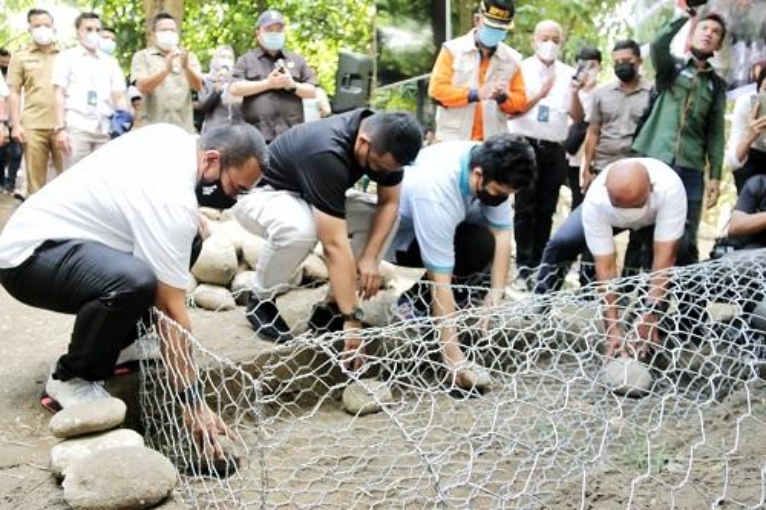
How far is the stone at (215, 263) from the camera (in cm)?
380.1
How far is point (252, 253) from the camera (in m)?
4.023
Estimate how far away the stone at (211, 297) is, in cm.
360.2
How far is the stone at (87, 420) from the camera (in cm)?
222.5
